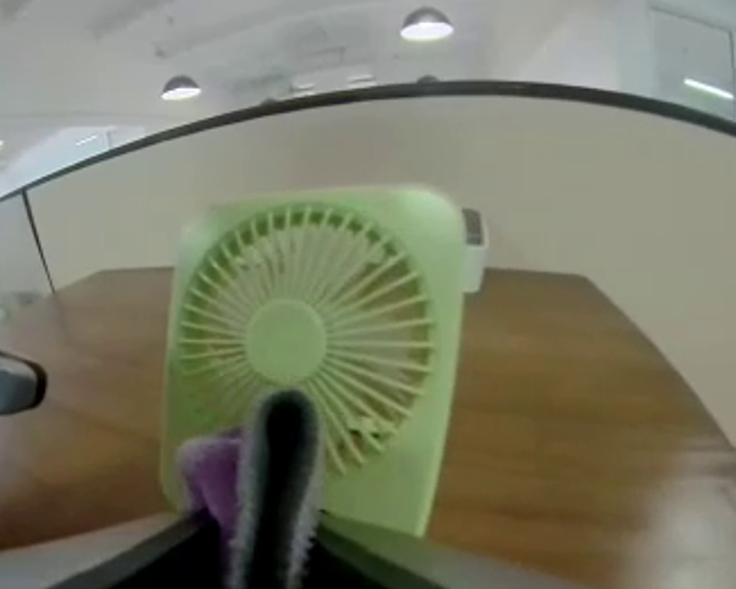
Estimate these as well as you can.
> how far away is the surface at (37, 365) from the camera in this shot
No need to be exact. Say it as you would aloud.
one hundred six millimetres
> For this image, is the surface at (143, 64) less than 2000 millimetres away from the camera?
no
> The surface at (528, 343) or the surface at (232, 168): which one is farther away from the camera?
the surface at (232, 168)
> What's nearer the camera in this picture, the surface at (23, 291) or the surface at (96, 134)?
the surface at (23, 291)
